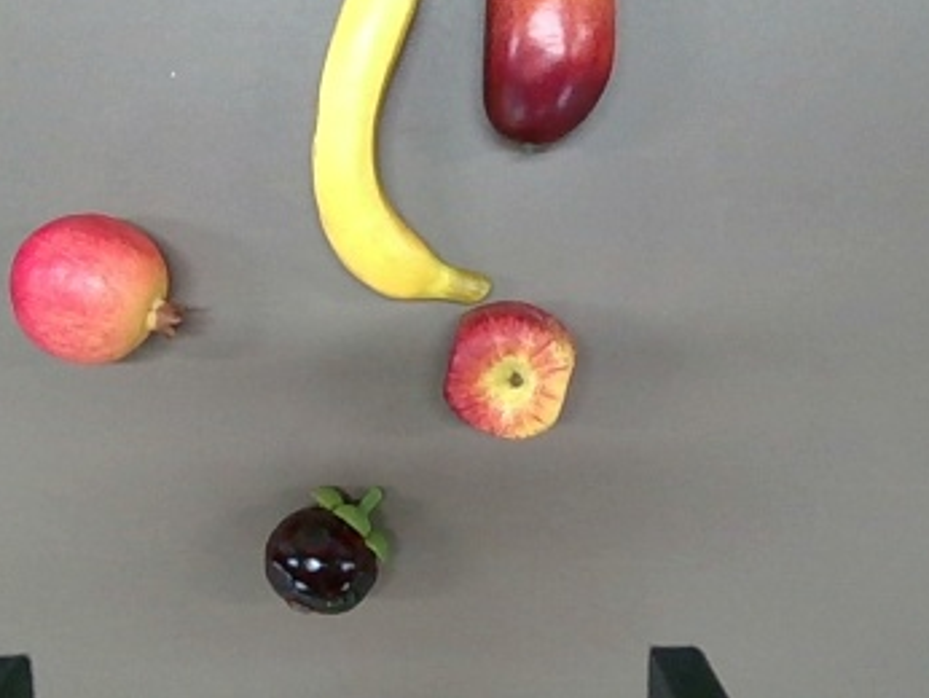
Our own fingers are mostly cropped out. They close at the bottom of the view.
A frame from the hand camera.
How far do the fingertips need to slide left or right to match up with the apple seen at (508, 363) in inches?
Right: 2.2 inches

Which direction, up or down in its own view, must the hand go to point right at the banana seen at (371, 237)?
Up

